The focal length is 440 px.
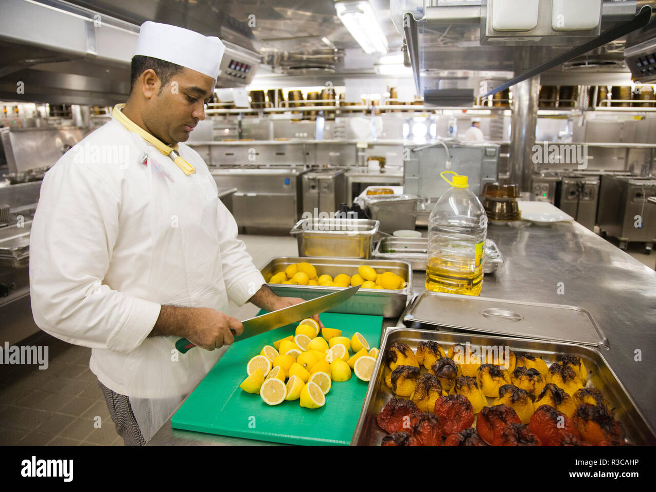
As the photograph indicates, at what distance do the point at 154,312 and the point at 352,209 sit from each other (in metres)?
1.74

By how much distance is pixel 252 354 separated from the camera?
1441 mm

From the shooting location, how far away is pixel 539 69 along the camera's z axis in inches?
100

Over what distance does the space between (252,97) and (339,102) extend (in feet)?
5.36

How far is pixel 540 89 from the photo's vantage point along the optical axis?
7.01 metres

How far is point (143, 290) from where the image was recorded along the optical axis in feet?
4.48

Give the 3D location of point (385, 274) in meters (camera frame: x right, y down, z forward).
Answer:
(0.24, 0.12, 1.85)

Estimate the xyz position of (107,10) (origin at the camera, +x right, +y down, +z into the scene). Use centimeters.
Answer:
(-161, -173, 319)

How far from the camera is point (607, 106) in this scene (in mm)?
7056

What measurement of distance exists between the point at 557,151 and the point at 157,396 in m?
7.65

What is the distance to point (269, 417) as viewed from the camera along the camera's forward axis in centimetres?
111

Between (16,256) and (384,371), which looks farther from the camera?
(16,256)

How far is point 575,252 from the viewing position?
2.60 meters

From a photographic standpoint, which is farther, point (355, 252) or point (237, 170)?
point (237, 170)

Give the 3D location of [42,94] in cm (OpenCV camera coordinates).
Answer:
(-230, -123, 353)

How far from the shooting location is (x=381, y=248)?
238cm

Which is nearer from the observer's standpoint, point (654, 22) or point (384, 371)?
point (384, 371)

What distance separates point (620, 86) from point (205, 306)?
26.1 feet

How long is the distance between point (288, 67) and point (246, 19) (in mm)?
2357

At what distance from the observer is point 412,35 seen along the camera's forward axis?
168 cm

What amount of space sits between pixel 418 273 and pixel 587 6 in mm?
1314
